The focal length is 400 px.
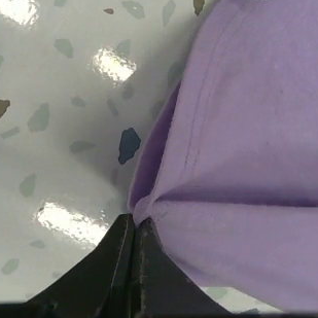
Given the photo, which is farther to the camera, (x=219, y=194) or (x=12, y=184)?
(x=219, y=194)

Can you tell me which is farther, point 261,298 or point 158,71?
point 261,298

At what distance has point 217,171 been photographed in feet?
0.82

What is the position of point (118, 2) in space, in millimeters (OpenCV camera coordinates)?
(-22, -85, 218)

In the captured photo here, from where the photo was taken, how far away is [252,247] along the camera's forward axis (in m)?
0.26

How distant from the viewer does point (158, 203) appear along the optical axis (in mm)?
234

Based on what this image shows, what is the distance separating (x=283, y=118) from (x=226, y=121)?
41 millimetres

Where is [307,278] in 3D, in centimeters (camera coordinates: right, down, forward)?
(10.3, 8.3, 27.7)

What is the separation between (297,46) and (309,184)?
93mm

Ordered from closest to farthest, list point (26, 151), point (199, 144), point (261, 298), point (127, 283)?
point (127, 283) < point (26, 151) < point (199, 144) < point (261, 298)

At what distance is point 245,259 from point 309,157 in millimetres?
81

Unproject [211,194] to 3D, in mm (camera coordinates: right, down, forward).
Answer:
(33, 23, 255)

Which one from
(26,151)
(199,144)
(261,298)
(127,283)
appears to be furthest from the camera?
(261,298)

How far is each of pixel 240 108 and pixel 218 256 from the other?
93mm

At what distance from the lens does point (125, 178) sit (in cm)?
24.0

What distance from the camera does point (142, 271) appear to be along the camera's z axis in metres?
0.09

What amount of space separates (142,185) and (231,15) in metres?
0.11

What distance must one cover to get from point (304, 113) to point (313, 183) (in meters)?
0.05

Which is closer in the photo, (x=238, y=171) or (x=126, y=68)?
(x=126, y=68)

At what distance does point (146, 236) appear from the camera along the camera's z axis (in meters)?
0.12

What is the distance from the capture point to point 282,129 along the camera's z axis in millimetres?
259

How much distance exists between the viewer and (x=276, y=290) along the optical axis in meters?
0.27

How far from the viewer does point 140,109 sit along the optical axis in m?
0.23
